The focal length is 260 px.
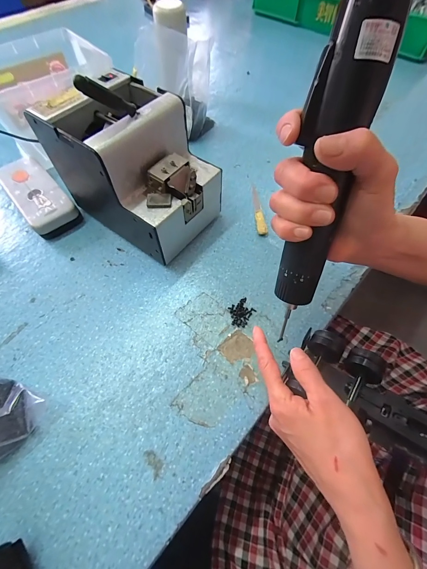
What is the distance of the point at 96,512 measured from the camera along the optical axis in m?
0.227

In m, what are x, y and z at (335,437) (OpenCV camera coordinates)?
(0.090, 0.113, 0.192)

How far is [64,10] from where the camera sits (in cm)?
77.8

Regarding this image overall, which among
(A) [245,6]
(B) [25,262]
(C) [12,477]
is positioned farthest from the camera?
(A) [245,6]

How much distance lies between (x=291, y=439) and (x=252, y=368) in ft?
0.275

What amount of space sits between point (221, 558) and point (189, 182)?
19.93 inches

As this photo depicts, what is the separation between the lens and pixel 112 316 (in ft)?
1.047

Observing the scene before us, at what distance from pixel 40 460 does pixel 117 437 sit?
0.234ft

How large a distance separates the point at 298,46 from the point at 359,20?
781 millimetres

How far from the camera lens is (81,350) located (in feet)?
0.976

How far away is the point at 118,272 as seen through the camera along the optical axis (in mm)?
350

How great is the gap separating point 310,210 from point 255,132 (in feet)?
1.335

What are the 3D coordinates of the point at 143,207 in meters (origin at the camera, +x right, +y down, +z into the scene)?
(-0.081, -0.089, 0.300)

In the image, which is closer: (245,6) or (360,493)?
(360,493)

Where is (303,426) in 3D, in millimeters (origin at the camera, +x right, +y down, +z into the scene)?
(72, 114, 207)

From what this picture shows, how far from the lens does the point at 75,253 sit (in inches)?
14.36

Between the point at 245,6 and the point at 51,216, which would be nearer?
the point at 51,216

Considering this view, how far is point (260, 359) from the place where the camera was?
256 mm

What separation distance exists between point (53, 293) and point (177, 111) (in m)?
0.269

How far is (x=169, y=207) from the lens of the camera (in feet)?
0.980

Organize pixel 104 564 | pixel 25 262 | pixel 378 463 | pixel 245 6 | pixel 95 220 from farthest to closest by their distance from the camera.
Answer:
pixel 245 6
pixel 95 220
pixel 25 262
pixel 378 463
pixel 104 564

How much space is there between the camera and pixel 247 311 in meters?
0.321

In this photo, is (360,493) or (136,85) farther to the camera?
(136,85)
